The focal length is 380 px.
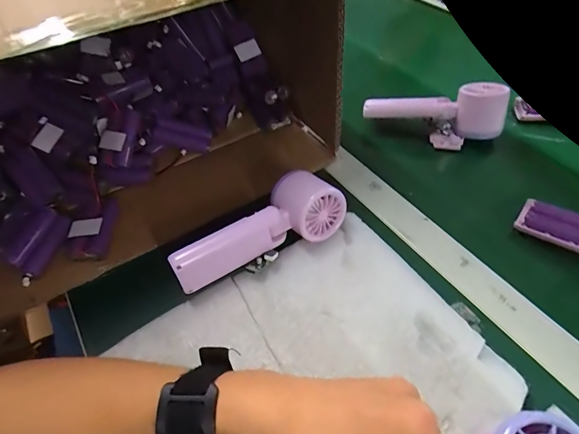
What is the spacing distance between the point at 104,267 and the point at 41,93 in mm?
200

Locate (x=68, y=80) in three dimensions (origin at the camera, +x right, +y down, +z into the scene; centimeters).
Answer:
(-24.3, -15.0, 41.5)

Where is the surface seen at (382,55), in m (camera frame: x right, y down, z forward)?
(0.383, -0.664, 1.547)

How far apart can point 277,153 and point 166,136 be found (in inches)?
5.33

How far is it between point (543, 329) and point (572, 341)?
0.066 feet

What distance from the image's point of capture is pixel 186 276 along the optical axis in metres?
0.32

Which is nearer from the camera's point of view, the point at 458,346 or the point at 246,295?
the point at 458,346

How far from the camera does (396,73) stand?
1.61 m

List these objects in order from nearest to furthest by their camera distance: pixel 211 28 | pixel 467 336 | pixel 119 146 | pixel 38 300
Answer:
pixel 467 336
pixel 38 300
pixel 119 146
pixel 211 28

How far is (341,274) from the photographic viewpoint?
0.35m

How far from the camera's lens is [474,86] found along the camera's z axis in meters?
0.46

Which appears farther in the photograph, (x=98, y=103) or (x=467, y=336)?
(x=98, y=103)

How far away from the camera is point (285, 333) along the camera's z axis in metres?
0.31

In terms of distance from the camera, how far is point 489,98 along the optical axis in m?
0.44

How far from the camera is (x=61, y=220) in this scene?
37.8cm

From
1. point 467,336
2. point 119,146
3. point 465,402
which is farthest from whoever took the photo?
point 119,146

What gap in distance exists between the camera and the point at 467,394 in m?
0.28

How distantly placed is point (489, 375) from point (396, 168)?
11.70 inches

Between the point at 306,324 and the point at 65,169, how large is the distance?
322 mm

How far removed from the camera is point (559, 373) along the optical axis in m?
0.30

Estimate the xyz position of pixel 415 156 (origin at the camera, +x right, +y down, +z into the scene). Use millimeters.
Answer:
(167, -80, 501)

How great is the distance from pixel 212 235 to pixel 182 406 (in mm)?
140

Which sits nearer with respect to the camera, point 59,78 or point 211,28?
point 59,78
